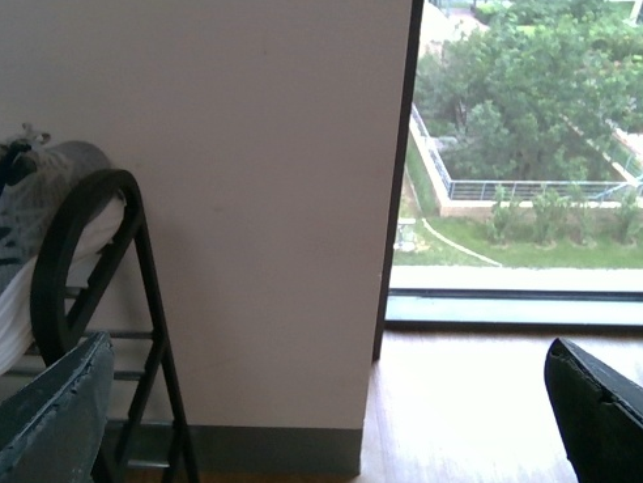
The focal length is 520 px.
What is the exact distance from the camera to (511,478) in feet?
2.758

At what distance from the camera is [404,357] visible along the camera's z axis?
3.415ft

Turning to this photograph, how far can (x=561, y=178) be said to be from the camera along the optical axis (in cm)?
96.9

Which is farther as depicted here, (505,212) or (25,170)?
(505,212)

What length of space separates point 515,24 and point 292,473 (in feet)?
2.539

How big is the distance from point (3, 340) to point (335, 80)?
0.335 meters

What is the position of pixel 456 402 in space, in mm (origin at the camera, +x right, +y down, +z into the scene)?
(243, 290, 957)

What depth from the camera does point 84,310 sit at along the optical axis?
350 mm

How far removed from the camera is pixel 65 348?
307 millimetres

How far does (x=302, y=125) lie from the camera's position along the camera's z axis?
0.491 meters

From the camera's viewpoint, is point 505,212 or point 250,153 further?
point 505,212

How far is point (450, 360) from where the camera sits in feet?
3.416

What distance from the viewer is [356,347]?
2.170ft

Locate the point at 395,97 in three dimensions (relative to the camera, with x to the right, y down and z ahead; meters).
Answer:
(0.068, -0.133, 0.483)

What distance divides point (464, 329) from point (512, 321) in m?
0.098

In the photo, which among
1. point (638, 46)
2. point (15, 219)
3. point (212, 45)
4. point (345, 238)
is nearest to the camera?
point (15, 219)

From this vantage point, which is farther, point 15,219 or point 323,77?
point 323,77

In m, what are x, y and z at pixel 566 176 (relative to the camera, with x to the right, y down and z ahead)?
(0.443, -0.119, 0.966)

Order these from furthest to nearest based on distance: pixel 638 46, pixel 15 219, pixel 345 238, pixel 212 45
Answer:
pixel 638 46
pixel 345 238
pixel 212 45
pixel 15 219

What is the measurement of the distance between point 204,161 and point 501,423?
2.356 feet

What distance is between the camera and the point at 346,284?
0.603 metres

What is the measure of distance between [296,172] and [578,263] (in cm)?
77.4

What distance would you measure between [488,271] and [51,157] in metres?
0.871
